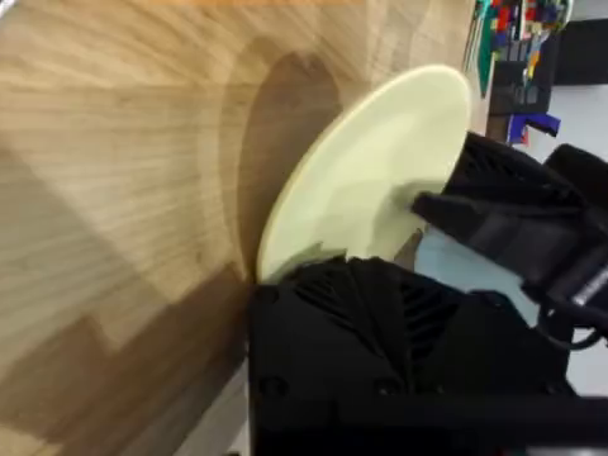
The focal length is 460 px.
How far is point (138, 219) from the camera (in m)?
0.115
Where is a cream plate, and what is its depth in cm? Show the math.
Pixel: (384, 153)
Edge pixels: (303, 263), (459, 73)
Span in the image = √((459 - 303)² + (263 - 73)²) = 246 px
Physical span ≈ 9.0 cm
Depth = focal length × physical span / span in the image = 460 × 9.0 / 246 = 16.8 cm
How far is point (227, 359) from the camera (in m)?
0.163
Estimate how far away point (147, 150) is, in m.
0.114
